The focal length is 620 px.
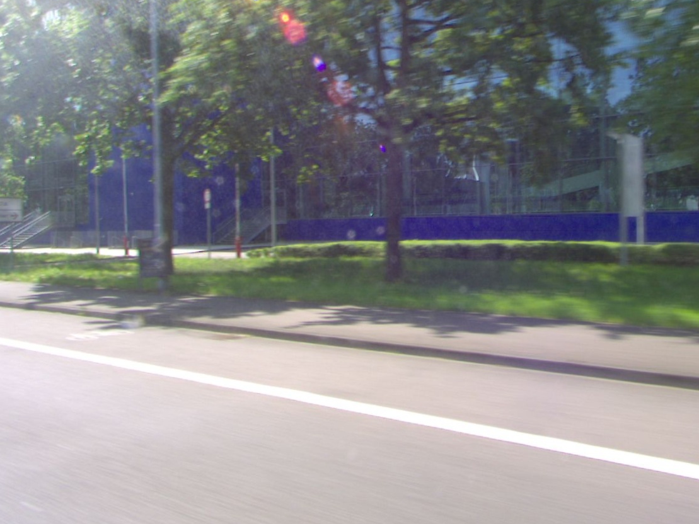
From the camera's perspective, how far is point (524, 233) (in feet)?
118

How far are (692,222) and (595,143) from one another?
1905 cm

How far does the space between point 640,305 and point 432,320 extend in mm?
3726

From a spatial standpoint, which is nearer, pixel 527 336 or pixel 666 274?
pixel 527 336

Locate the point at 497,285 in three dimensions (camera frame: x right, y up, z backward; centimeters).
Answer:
(380, -59, -1548)

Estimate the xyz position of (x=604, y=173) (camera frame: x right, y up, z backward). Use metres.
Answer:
(20.53, 6.81, -47.32)

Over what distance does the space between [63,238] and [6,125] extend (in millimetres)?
36670

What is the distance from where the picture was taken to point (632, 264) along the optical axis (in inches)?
723

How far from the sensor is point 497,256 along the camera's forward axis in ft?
70.0

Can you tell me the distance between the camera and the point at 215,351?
8.58 metres

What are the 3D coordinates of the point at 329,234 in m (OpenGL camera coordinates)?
(-1.34, 1.97, -46.36)

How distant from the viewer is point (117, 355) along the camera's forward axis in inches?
340

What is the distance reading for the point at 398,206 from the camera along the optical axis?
16019 mm

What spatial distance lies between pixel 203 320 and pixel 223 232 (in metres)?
38.0

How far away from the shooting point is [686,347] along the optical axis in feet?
22.6

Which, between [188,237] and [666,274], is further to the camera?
[188,237]

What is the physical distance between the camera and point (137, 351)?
28.9ft

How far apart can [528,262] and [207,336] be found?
13128 millimetres

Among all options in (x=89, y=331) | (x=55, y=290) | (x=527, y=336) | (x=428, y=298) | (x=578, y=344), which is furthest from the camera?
(x=55, y=290)

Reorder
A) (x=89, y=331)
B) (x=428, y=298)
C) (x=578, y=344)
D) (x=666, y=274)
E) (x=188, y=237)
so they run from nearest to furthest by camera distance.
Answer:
(x=578, y=344), (x=89, y=331), (x=428, y=298), (x=666, y=274), (x=188, y=237)

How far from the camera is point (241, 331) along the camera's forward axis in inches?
397

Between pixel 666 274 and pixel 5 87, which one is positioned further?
pixel 5 87

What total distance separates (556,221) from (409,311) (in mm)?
26266
